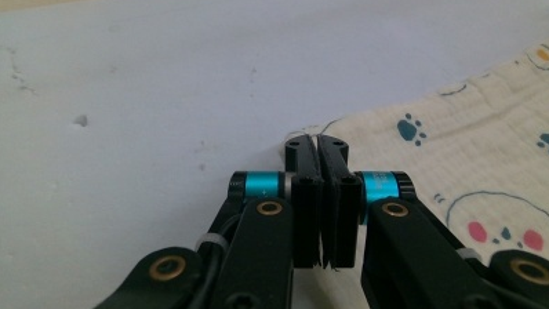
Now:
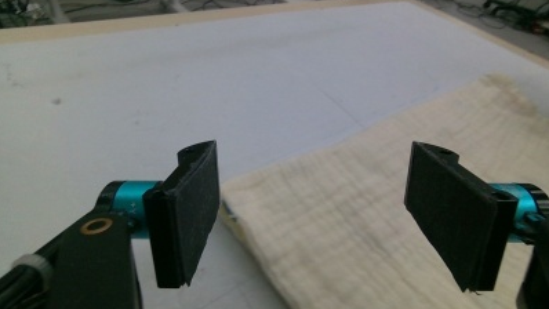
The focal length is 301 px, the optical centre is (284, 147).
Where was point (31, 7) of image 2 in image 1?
out of view
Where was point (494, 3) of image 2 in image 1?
out of view
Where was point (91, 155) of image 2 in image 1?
[139, 234]
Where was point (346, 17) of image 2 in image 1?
out of view
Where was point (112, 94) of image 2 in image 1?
[162, 106]
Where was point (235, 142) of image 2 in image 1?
hidden
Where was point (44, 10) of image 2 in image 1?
out of view
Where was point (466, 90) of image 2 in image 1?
out of view
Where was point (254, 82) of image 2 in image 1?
[367, 81]
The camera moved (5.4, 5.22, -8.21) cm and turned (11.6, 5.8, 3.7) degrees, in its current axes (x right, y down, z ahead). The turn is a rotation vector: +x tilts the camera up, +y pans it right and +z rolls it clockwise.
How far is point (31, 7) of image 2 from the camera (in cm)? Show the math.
Match in image 1: out of view, so can't triangulate
Depth ~ 153.0 cm
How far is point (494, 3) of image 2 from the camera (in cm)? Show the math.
Match in image 1: out of view, so can't triangulate
Depth ~ 299.9 cm
